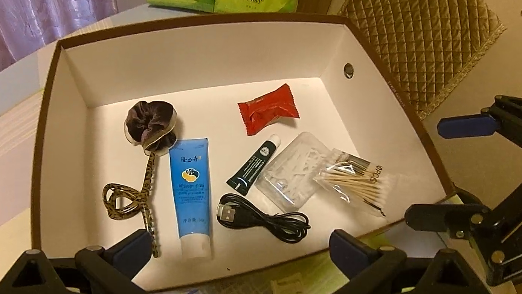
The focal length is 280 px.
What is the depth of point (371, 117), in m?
0.30
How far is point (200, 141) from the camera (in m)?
0.32
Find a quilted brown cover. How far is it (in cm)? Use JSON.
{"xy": [420, 30], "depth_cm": 57.2}
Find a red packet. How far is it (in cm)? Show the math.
Location: (269, 109)
Endpoints: (242, 119), (293, 100)
Size in pixels = √((293 - 242)² + (119 - 100)²) = 54 px
True size ≈ 6.6 cm
Distance = focal length · true size / size in pixels = 280 · 6.6 / 54 = 34.2 cm
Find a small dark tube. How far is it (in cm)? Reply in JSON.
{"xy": [252, 169], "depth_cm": 29.9}
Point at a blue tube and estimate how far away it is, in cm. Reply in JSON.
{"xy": [191, 196], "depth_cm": 27.0}
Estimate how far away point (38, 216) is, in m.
0.15
